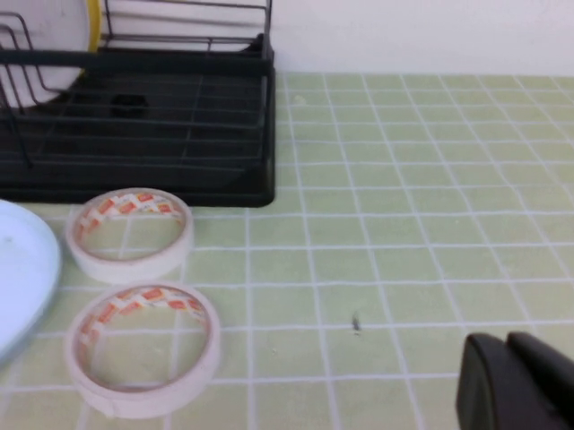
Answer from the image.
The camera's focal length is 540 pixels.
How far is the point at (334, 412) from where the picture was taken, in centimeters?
About 32.0 centimeters
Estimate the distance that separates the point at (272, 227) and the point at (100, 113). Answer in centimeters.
About 22.8 centimeters
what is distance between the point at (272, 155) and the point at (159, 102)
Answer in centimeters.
About 15.5 centimeters
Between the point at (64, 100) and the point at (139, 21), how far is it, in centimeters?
About 17.5 centimeters
